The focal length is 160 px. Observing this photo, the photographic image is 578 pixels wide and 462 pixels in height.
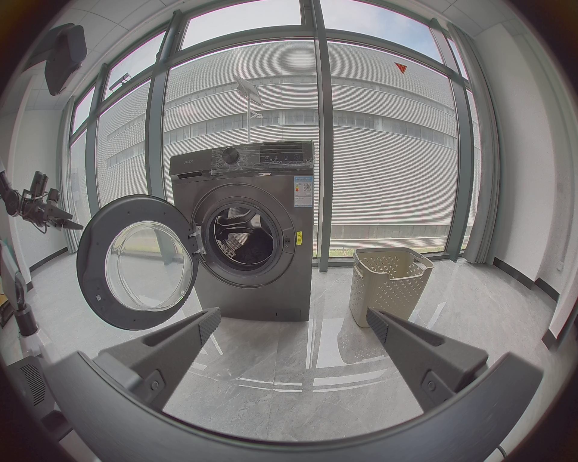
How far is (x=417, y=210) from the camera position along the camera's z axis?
1.172 metres

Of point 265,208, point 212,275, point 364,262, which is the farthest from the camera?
point 364,262

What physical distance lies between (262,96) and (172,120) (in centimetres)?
84.4

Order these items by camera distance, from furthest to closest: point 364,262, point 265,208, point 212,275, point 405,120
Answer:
1. point 405,120
2. point 364,262
3. point 212,275
4. point 265,208

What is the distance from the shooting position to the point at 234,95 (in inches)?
38.17

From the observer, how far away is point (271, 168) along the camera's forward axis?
0.517 meters

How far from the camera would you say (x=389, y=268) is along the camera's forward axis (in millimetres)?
812

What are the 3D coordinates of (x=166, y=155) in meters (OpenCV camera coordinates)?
(-1.131, -0.692, 1.118)

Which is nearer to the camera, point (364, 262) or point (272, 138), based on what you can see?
point (364, 262)

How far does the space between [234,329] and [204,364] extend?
233 mm

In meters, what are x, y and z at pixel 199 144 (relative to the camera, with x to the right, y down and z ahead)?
(-0.751, -0.721, 1.093)

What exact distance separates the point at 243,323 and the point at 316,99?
5.209 feet

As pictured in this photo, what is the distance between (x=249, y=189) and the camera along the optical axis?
54.8 centimetres

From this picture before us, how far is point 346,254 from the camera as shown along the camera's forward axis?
1310 millimetres

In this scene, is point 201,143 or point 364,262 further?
point 201,143

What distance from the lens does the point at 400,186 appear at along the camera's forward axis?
3.637ft

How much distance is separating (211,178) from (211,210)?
12.6cm

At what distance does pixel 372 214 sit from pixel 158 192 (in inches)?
74.22

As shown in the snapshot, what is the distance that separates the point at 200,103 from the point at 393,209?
187.7cm

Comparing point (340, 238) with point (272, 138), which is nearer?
point (272, 138)

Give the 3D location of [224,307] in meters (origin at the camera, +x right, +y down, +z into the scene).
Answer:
(-0.338, 0.403, 0.731)

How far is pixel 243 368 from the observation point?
0.495 meters

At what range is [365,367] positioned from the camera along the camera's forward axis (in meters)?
0.475
